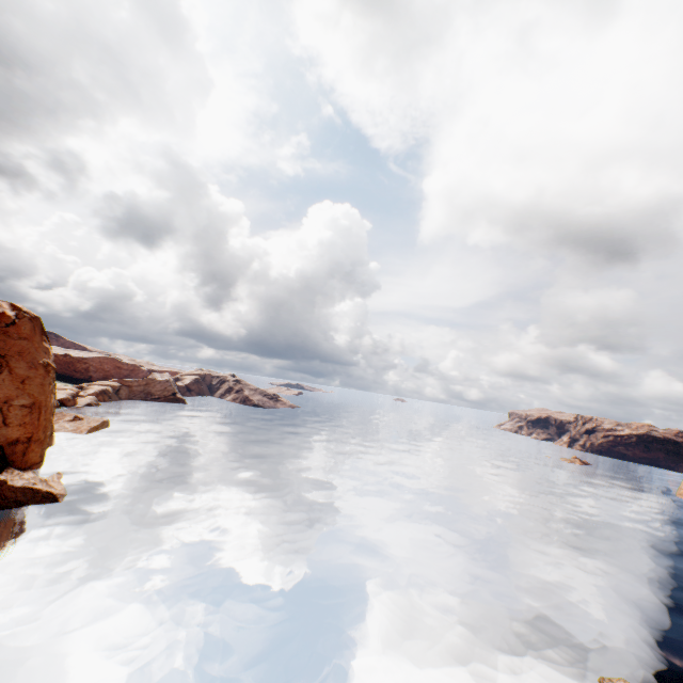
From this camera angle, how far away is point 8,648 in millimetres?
17688

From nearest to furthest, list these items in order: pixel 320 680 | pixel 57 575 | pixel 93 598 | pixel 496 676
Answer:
1. pixel 320 680
2. pixel 496 676
3. pixel 93 598
4. pixel 57 575

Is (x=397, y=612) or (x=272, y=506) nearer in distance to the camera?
(x=397, y=612)

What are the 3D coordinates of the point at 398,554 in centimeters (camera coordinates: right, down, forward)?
(560, 2087, 3347)

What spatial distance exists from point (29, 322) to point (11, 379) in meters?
7.83

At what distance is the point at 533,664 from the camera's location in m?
21.9

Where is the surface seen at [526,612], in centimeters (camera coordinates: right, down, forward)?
(1476, 2156, 2722)

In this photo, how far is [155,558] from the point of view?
27.1m

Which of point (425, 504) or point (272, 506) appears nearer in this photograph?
point (272, 506)

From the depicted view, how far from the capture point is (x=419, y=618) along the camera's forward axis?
24656mm

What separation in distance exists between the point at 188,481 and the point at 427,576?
31059 mm

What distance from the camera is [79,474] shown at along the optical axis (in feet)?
137

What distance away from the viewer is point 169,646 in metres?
19.2

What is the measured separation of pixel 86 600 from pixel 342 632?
16443 millimetres

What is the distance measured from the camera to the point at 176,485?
42750 millimetres

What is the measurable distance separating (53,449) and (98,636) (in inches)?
1614

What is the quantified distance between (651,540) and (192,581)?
60039mm

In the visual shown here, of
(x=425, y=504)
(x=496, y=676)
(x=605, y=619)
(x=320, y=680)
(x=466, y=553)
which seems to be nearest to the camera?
(x=320, y=680)

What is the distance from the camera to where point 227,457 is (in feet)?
192

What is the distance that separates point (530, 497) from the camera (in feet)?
200

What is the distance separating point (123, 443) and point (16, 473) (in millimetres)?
24399

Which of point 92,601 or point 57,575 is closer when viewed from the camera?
point 92,601

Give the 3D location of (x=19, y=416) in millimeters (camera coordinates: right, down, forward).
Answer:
(-36893, 8627, 39156)
